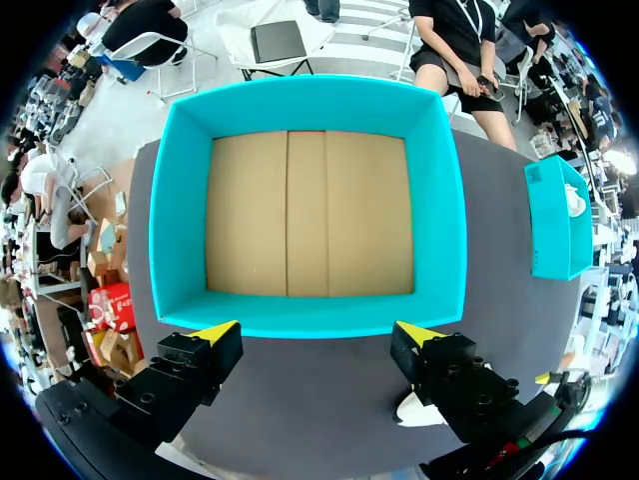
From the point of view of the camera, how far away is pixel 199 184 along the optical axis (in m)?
0.303

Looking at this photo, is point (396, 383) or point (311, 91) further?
point (396, 383)

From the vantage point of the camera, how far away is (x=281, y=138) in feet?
1.079

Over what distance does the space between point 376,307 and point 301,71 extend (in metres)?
1.545

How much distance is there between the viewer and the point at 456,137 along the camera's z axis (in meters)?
0.339

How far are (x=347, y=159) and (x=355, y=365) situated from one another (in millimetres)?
363

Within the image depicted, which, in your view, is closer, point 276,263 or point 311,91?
point 311,91

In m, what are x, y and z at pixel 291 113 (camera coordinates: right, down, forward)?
(-0.041, -0.199, 0.276)

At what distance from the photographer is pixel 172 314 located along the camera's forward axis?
0.688 feet

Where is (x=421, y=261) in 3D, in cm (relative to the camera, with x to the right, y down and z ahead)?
(16.4, 2.7, 30.5)

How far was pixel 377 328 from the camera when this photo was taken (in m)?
0.198

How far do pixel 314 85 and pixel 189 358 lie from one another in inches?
11.32

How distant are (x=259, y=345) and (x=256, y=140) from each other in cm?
36.1

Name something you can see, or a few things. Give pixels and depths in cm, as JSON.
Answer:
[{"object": "bare cardboard floor", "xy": [307, 212], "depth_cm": 33.1}]

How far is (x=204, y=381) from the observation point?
6.1cm

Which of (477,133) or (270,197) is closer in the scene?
(270,197)

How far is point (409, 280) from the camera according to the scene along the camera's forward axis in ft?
1.095

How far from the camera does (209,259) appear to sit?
33.1 centimetres
